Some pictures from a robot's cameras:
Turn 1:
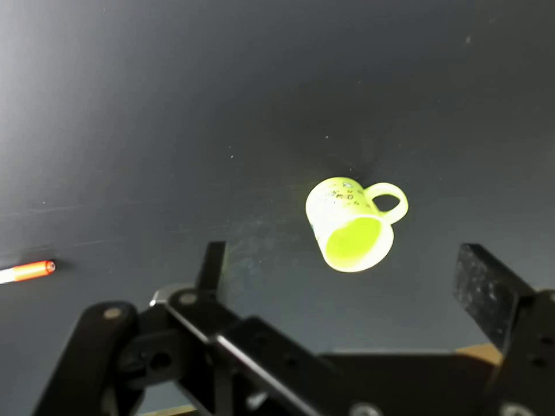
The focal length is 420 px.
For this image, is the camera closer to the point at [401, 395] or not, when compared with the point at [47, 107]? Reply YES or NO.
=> YES
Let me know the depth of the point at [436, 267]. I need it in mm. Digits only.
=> 697
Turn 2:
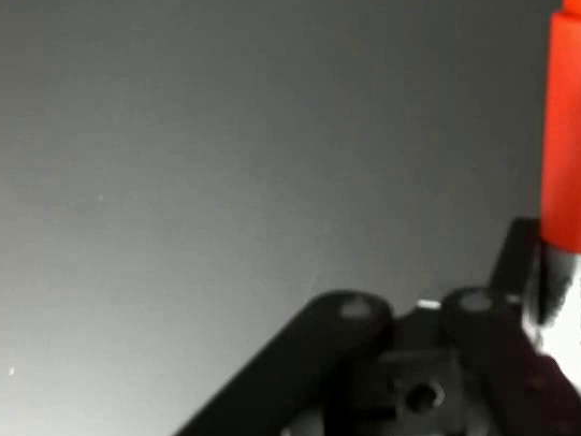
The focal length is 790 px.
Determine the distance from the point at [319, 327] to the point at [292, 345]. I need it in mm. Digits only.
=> 8
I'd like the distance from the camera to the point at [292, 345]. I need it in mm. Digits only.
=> 116
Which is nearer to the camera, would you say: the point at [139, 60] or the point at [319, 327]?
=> point at [319, 327]
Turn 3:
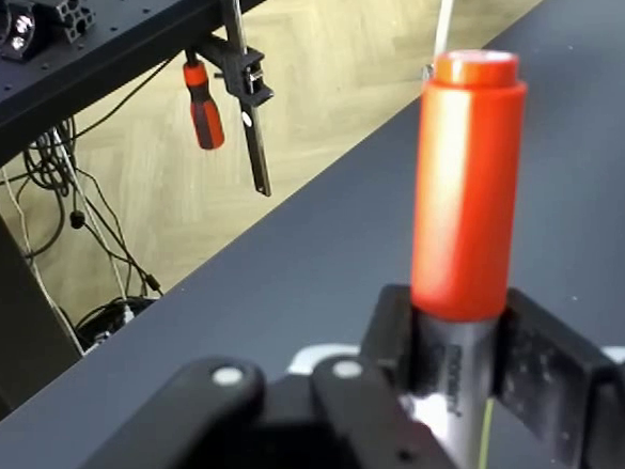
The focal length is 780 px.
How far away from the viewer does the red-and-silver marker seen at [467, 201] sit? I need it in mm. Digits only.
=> 145
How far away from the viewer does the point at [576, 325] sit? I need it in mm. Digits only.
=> 438
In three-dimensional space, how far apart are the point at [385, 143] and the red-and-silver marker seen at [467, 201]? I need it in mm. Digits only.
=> 416
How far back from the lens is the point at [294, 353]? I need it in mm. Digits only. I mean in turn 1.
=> 87
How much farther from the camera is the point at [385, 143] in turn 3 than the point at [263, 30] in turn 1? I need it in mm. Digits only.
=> 101
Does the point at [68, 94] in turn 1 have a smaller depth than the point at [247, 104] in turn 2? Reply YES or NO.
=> NO
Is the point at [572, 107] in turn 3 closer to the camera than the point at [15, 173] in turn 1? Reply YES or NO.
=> NO
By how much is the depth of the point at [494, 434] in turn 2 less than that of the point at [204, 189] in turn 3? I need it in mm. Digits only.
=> 1564
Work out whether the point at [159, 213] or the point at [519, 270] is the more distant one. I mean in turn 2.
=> point at [159, 213]
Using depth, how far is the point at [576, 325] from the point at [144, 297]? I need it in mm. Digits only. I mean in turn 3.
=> 1108
